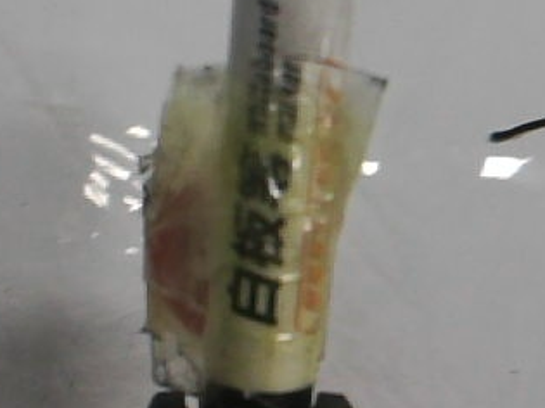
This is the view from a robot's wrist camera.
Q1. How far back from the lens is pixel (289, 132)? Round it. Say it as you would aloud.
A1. ten centimetres

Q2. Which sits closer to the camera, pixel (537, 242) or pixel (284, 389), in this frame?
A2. pixel (284, 389)

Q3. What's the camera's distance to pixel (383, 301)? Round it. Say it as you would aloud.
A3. twenty-one centimetres

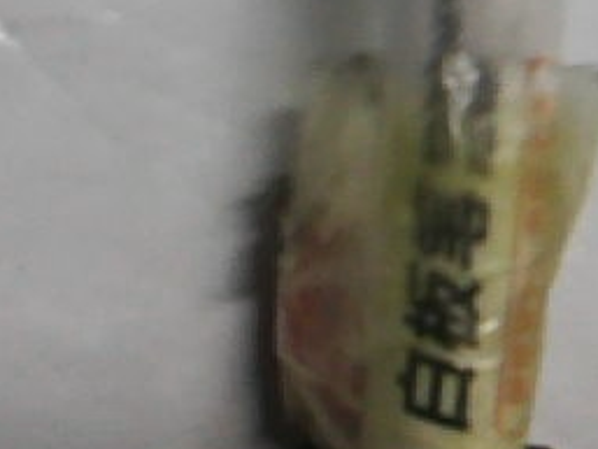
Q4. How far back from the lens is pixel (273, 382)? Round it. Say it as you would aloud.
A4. eleven centimetres

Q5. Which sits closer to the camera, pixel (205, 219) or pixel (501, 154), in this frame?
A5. pixel (501, 154)

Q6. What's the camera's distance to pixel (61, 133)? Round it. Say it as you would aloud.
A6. ten centimetres

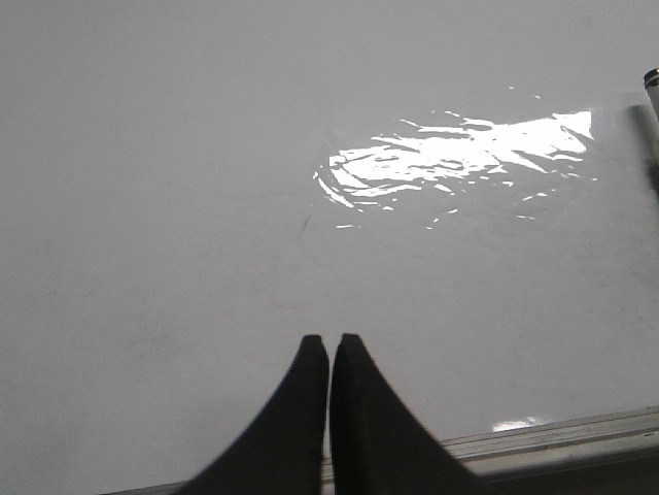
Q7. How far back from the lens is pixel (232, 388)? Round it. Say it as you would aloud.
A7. twenty-six centimetres

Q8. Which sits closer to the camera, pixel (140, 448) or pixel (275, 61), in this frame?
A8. pixel (140, 448)

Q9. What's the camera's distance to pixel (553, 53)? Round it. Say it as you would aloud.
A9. thirty-three centimetres

